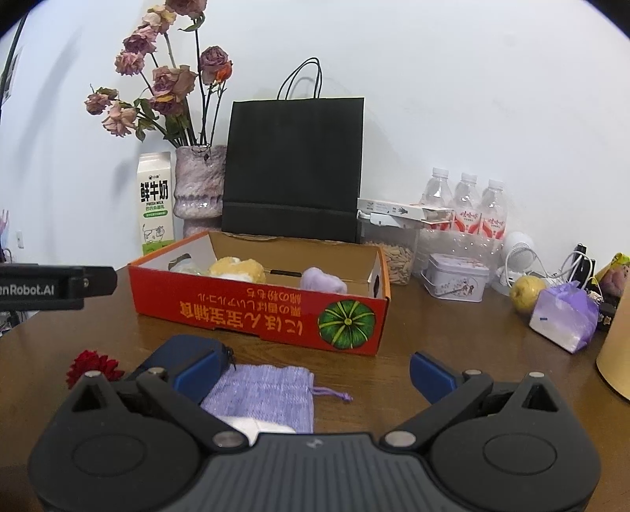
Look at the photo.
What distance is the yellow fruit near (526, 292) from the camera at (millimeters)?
410 millimeters from the camera.
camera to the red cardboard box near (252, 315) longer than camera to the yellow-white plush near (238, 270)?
No
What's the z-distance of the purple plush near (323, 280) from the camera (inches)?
I'd say 12.9 inches.
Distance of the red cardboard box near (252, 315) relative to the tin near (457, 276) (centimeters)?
35.1 centimeters
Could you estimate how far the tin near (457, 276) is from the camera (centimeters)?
The camera is 46.5 centimeters from the tin near (457, 276).
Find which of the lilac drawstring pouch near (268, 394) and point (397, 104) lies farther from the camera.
That would be point (397, 104).
